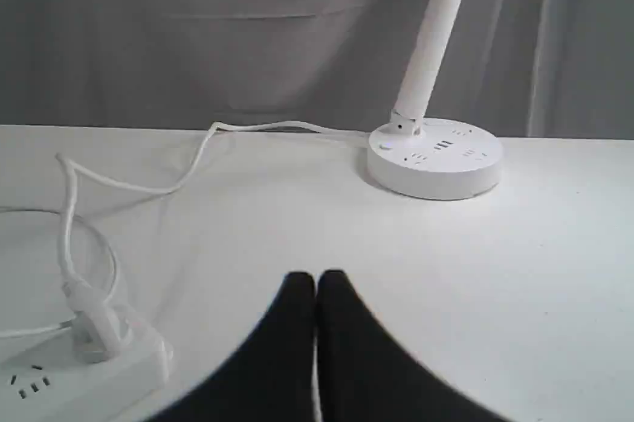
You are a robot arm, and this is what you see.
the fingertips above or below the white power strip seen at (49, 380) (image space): Above.
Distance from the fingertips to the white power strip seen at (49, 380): 25.4cm.
